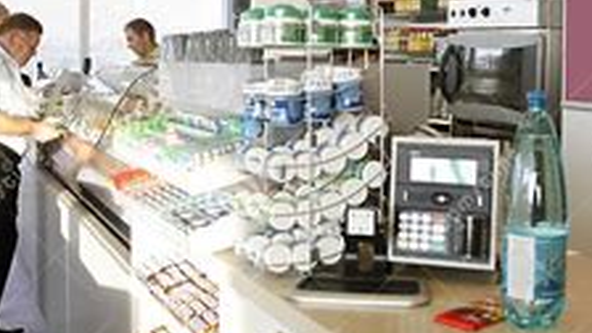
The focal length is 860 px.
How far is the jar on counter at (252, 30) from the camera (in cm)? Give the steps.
Edge pixels: (252, 8), (248, 48)
True span ≈ 10.5 cm
Span in the image = √((252 - 248)² + (48 - 8)²) = 40 px
Distance = focal length × true span / span in the image = 860 × 10.5 / 40 = 225.8 cm
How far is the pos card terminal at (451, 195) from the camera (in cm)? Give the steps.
Edge pixels: (447, 137), (447, 268)
True span ≈ 27.6 cm
Span in the image = 268 - 137 = 131 px
Distance = focal length × true span / span in the image = 860 × 27.6 / 131 = 181.2 cm
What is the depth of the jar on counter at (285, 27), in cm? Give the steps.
Edge pixels: (264, 23), (306, 23)
True span ≈ 10.4 cm
Span in the image = 306 - 264 = 42 px
Distance = focal length × true span / span in the image = 860 × 10.4 / 42 = 213.0 cm
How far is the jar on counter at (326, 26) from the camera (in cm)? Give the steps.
Edge pixels: (326, 6), (326, 45)
True span ≈ 9.9 cm
Span in the image = 45 - 6 = 39 px
Distance = focal length × true span / span in the image = 860 × 9.9 / 39 = 218.3 cm
